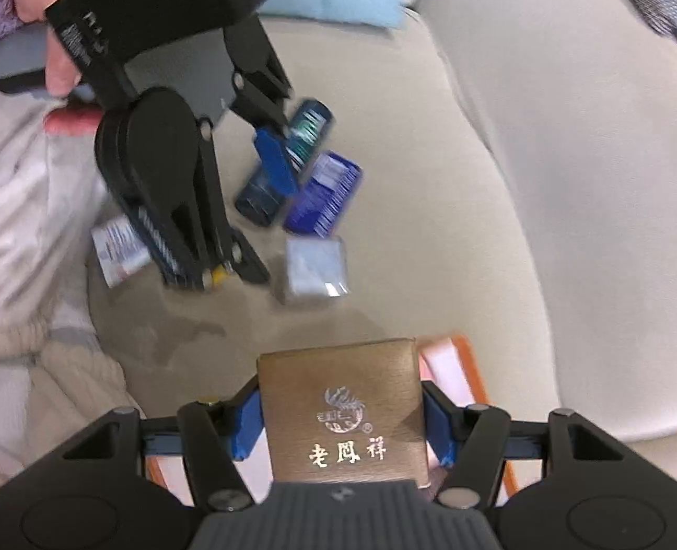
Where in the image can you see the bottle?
[299, 136]

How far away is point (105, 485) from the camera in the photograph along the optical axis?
5.2cm

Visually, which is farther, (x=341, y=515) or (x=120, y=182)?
(x=120, y=182)

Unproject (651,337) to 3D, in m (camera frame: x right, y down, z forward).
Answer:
(0.341, 0.063, 0.319)

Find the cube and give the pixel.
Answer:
[312, 269]

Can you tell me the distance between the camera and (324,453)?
111 millimetres

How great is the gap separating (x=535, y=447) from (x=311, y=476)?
0.222 feet

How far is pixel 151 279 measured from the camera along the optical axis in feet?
1.09

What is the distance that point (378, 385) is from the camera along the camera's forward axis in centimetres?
11.4

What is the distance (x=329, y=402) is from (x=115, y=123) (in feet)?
0.38

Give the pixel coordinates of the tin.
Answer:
(323, 198)

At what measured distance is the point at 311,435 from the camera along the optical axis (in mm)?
112

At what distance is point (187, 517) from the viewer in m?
0.05

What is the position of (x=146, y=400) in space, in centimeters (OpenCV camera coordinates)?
(-17.7, 11.1, 31.0)

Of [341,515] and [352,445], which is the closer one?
[341,515]

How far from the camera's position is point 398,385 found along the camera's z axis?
0.11 m

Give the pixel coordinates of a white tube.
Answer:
(116, 250)

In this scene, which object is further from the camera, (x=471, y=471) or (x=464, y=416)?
(x=464, y=416)

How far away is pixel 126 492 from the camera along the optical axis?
2.02 inches

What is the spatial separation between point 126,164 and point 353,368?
0.326 feet

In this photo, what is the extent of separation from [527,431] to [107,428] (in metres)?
0.10
